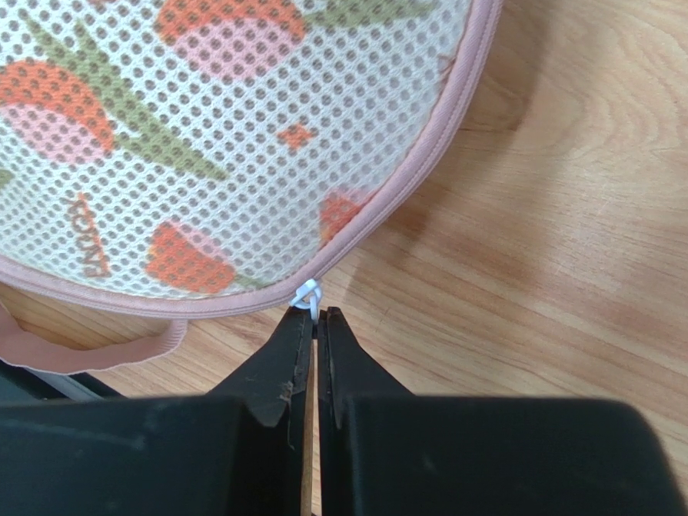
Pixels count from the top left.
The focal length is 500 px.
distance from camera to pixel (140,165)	112 mm
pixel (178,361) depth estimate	202 mm
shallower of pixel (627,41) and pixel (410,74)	pixel (410,74)
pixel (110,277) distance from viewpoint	129 mm
